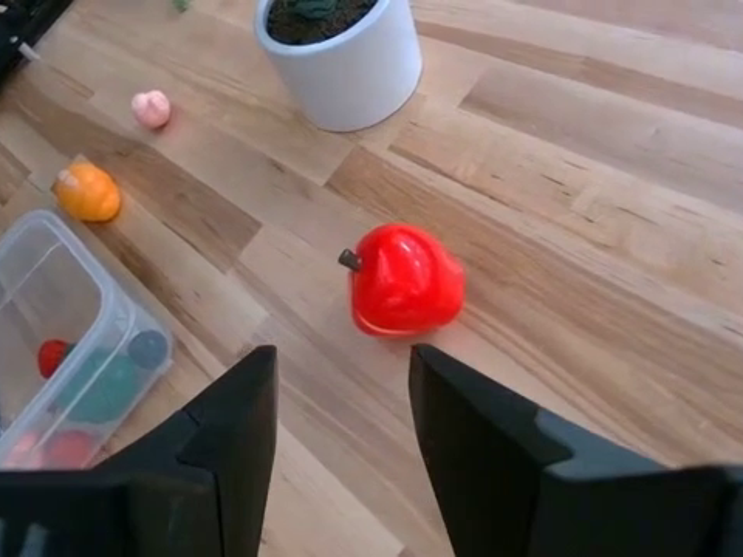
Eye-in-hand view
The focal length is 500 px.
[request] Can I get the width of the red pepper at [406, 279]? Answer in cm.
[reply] about 5.7 centimeters
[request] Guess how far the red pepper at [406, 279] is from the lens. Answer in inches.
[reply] about 9.4 inches
